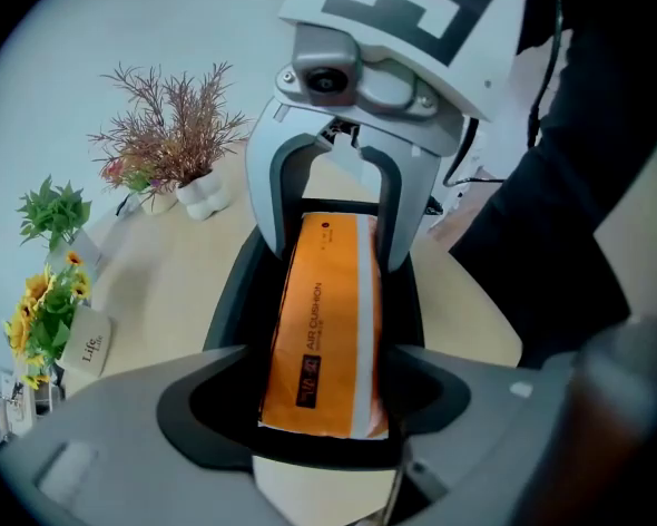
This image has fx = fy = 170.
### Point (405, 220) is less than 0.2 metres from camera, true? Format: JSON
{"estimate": true}

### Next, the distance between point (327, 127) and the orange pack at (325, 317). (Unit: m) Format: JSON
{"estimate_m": 0.112}

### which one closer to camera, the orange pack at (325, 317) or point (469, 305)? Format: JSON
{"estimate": "orange pack at (325, 317)"}

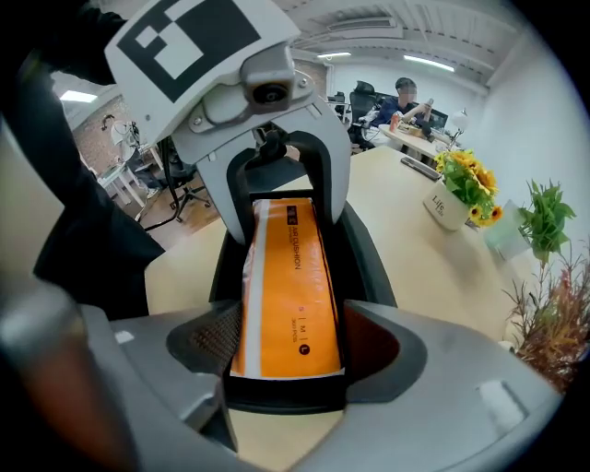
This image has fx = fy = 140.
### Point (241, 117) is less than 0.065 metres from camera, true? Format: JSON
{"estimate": false}

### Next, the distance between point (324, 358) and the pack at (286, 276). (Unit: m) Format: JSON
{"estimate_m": 0.057}

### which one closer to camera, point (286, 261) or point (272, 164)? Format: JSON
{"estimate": "point (286, 261)"}

